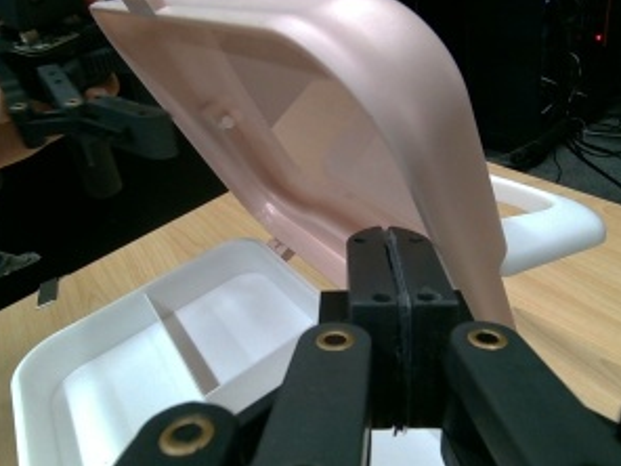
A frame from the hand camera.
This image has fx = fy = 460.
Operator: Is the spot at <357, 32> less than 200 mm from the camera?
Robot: yes
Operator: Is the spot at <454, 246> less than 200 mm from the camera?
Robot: yes
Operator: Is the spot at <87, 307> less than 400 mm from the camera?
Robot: no
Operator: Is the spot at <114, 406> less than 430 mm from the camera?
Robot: yes
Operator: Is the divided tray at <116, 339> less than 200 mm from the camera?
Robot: no
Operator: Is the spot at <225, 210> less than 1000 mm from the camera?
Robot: yes
